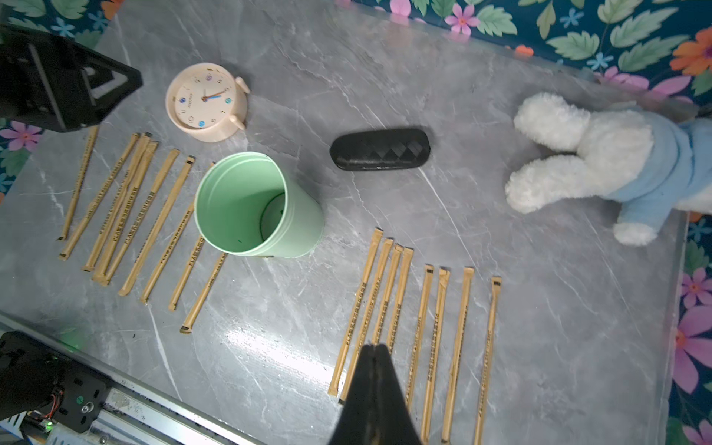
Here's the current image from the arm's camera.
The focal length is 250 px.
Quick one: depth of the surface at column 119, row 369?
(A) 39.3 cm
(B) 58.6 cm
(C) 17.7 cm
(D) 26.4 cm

A

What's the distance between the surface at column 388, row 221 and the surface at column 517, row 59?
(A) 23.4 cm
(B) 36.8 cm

B

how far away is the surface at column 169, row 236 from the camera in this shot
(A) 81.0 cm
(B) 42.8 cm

B

